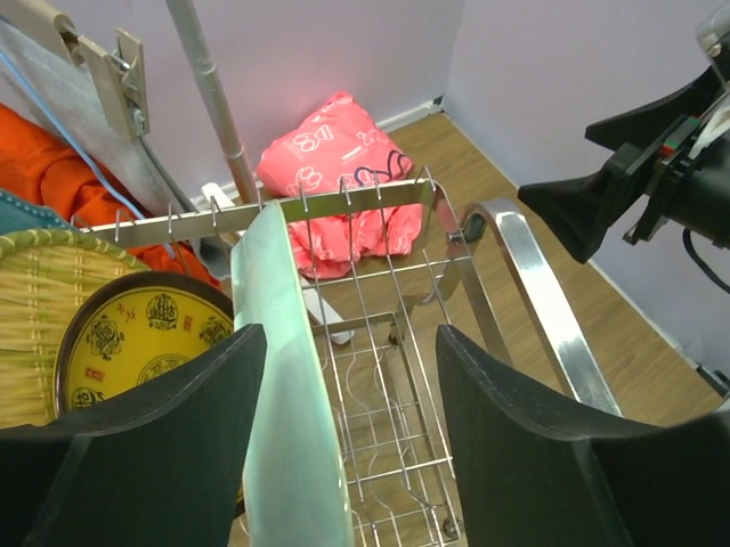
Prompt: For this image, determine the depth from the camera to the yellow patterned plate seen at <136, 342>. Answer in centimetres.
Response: About 25.8 cm

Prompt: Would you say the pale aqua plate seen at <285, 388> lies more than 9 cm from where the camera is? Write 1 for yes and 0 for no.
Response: 1

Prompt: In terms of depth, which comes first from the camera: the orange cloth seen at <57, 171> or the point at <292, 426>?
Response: The point at <292, 426>

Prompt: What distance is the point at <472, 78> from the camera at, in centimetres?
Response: About 87.2 cm

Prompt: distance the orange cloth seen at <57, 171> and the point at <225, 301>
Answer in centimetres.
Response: About 20.5 cm

